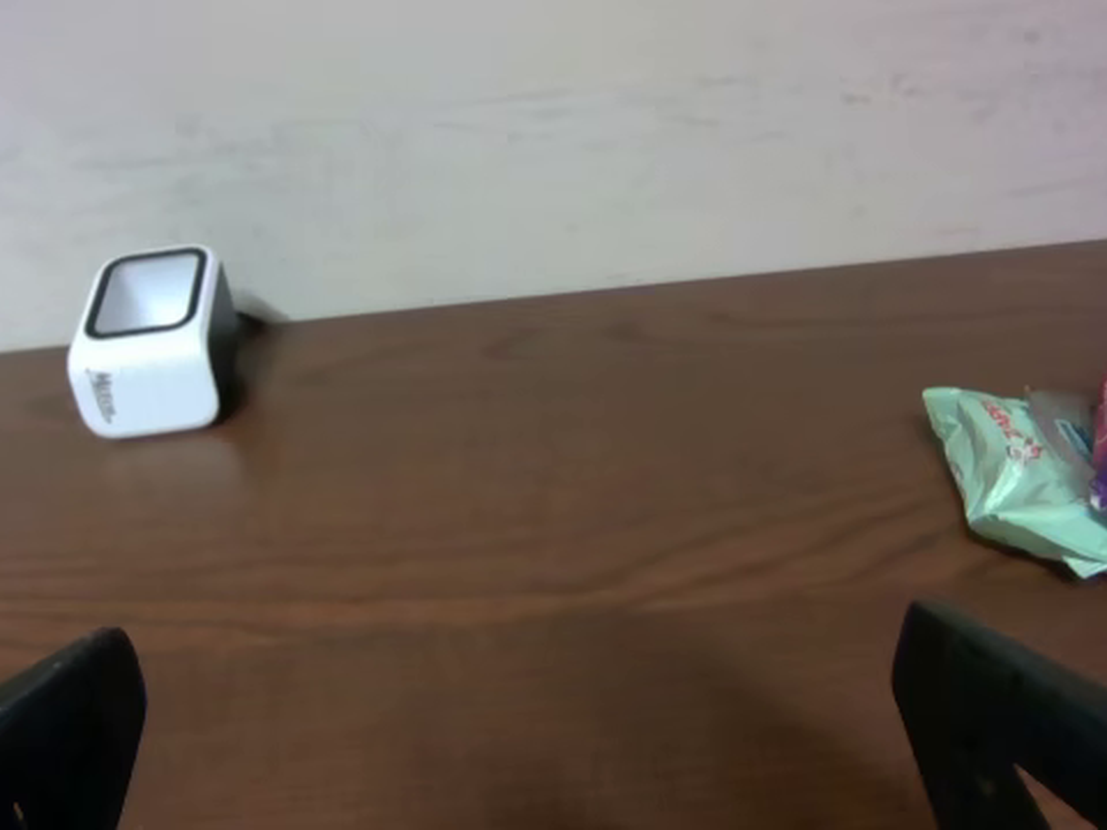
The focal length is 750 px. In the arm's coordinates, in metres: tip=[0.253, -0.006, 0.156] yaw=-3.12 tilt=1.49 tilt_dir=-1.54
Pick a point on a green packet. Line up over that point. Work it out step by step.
Green packet: at (1018, 441)
Spot straight below the gripper: below the picture
Gap right in the picture ≈ 0.222 m
Gap up in the picture ≈ 0.225 m
Picture right, in the arm's axes = (cos(yaw), sin(yaw)) = (cos(-3.12), sin(-3.12)) = (-1.000, -0.022)
Picture up, in the arm's axes = (-sin(yaw), cos(yaw)) = (0.022, -1.000)
Move = gap right * picture right + gap up * picture up = 0.222 * (-1.000, -0.022) + 0.225 * (0.022, -1.000) = (-0.217, -0.230) m
New position = tip + move = (0.253, -0.006) + (-0.217, -0.230) = (0.036, -0.236) m
Distance to move = sqrt((-0.217)^2 + (-0.230)^2) = 0.316 m
Lined up to begin with (within 0.02 m)? 0.316 >= 0.02, so no
